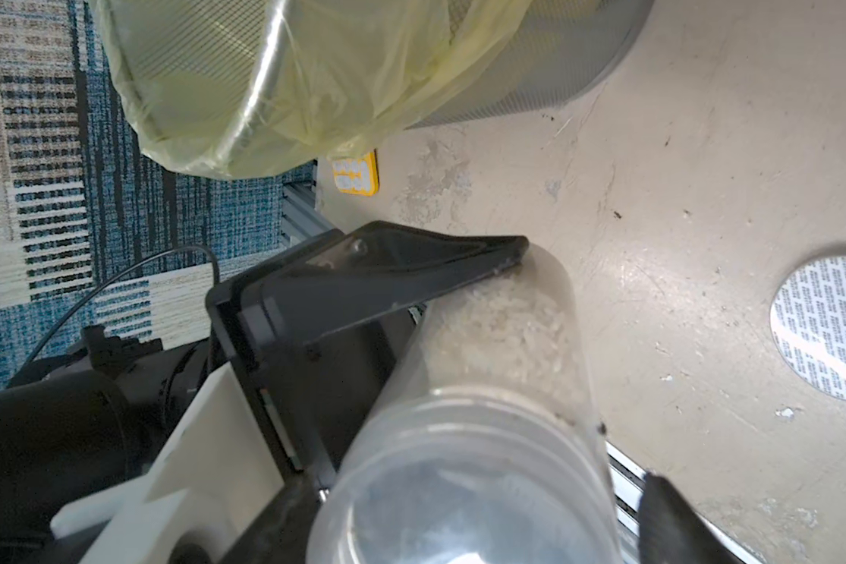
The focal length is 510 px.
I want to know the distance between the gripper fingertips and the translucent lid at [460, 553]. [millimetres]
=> Looks like 10 millimetres.
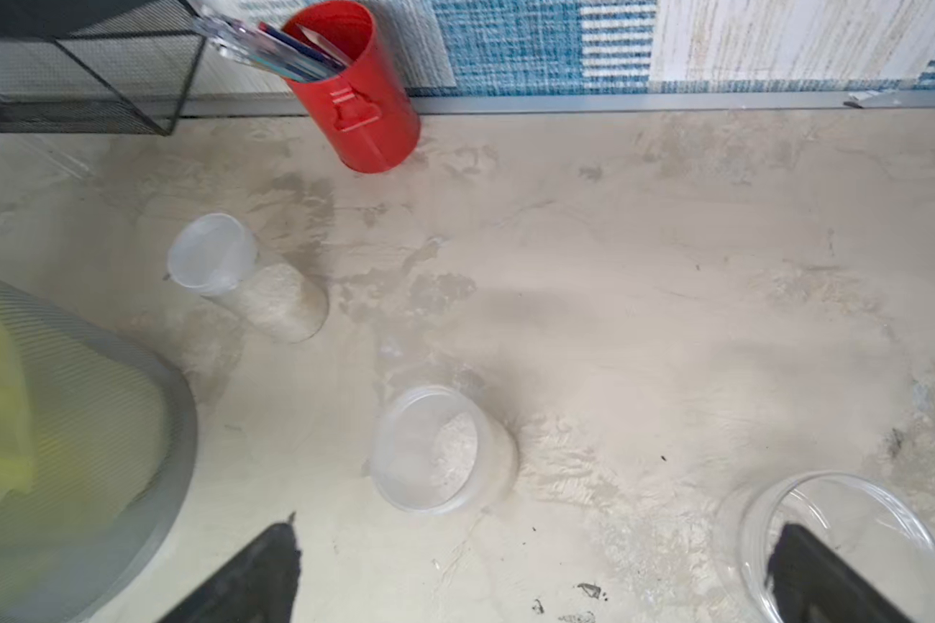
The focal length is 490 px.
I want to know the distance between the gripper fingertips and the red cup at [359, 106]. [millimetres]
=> Looks like 419 millimetres.
